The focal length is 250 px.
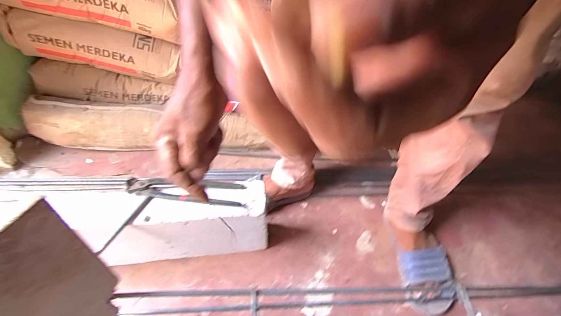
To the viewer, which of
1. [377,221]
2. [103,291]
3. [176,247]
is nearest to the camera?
[103,291]

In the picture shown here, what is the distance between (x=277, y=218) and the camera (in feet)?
2.28

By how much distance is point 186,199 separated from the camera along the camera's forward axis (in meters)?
0.48

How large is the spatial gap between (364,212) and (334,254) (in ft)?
0.53

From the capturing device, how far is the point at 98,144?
2.750 feet

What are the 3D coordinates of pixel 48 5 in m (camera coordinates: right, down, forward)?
(-0.668, -0.437, 0.725)

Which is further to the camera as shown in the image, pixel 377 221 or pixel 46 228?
pixel 377 221

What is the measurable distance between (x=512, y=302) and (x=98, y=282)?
804 mm

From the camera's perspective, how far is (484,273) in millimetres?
604

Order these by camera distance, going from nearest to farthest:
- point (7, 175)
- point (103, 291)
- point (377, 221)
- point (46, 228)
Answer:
point (46, 228)
point (103, 291)
point (377, 221)
point (7, 175)

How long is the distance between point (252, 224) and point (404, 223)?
35.6cm

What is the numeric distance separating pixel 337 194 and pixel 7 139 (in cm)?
106.4

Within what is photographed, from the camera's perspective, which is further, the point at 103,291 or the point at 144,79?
the point at 144,79

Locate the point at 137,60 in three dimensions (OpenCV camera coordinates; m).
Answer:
(-0.478, -0.327, 0.846)

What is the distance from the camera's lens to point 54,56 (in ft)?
2.87

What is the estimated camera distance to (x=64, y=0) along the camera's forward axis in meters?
0.73

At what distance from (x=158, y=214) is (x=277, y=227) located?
307 mm

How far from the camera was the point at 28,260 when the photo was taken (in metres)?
0.23

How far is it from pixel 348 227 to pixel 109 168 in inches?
30.08

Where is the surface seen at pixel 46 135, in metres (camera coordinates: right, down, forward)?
(-0.770, -0.074, 0.830)

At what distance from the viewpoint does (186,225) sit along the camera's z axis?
0.49m

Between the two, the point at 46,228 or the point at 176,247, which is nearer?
the point at 46,228

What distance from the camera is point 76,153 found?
0.87 metres
